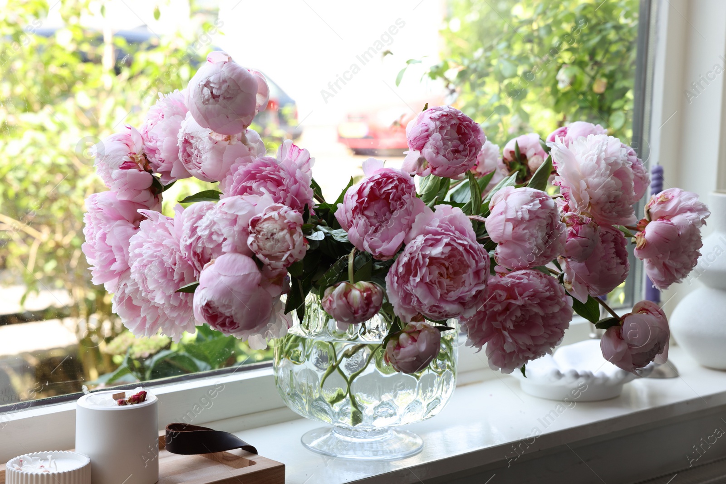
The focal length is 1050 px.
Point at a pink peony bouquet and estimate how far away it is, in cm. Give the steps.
Location: (383, 231)
Edge pixels: (86, 209), (696, 257)
Span in pixels = √((696 − 86)² + (257 − 209)²) = 612 px
True span ≈ 55.8 cm
Depth = focal length × true span / span in pixels = 1050 × 55.8 / 612 = 95.7 cm
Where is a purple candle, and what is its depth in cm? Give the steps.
Location: (654, 191)
Edge pixels: (651, 300), (657, 164)
Span in pixels = √((657 − 651)² + (300 − 164)²) = 136 px
True span ≈ 20.7 cm
Depth = focal length × true span / span in pixels = 1050 × 20.7 / 136 = 159.8 cm
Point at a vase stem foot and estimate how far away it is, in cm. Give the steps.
Location: (363, 442)
Edge pixels: (301, 440), (423, 446)
Span in pixels = √((423 − 301)² + (446 − 440)²) = 122 px
True span ≈ 14.2 cm
Depth = focal length × true span / span in pixels = 1050 × 14.2 / 122 = 122.2 cm
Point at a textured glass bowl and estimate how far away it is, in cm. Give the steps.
Location: (359, 388)
Edge pixels: (274, 357), (435, 413)
Span in pixels = √((435 − 274)² + (413 − 357)²) = 170 px
True span ≈ 18.6 cm
Depth = focal length × true span / span in pixels = 1050 × 18.6 / 170 = 114.9 cm
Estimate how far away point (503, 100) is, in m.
1.622
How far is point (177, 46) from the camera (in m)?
1.293
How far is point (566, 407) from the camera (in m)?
1.438
